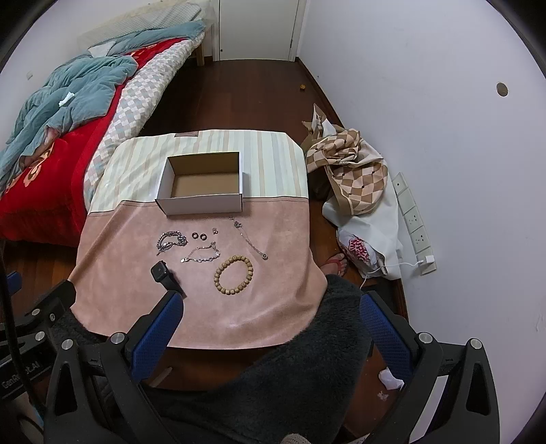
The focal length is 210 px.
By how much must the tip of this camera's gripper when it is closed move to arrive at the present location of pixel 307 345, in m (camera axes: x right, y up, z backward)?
(0.058, -0.153, -0.180)

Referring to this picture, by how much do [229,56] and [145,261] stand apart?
244.4cm

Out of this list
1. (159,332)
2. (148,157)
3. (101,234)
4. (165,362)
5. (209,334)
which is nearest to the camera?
(159,332)

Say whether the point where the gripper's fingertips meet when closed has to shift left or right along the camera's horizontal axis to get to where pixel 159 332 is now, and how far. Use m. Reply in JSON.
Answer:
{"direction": "left", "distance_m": 0.052}

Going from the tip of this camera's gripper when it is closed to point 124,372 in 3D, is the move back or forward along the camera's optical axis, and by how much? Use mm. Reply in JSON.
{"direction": "back", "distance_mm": 84}

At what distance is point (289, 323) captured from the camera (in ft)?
1.219

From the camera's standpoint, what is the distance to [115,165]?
0.475 m

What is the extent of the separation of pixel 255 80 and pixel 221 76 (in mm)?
341

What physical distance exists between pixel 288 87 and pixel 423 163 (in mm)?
1423

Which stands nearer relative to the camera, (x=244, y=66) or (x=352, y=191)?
(x=352, y=191)

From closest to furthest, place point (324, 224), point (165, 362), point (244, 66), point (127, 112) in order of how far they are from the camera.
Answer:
point (127, 112)
point (165, 362)
point (324, 224)
point (244, 66)

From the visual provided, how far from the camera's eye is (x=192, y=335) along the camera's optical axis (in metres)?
0.342

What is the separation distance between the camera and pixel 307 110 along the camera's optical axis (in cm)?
139.1

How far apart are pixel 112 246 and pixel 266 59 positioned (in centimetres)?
249.1

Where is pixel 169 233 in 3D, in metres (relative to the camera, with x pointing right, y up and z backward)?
(-0.221, -0.003, -0.419)

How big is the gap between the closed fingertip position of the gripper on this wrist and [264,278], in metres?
0.282

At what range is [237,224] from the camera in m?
0.447

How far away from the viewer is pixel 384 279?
0.876 m

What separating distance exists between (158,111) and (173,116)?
18.6cm

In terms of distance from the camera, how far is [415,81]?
530mm

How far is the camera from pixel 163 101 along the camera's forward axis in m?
1.306

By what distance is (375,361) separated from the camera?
777mm

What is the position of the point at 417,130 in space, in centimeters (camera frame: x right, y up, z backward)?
(58.0, 40.5, -61.6)

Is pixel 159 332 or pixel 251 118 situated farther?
pixel 251 118

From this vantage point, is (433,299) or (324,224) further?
(324,224)

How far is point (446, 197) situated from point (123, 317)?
0.989 m

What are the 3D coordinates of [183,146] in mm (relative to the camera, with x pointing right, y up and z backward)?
(-250, 243, -522)
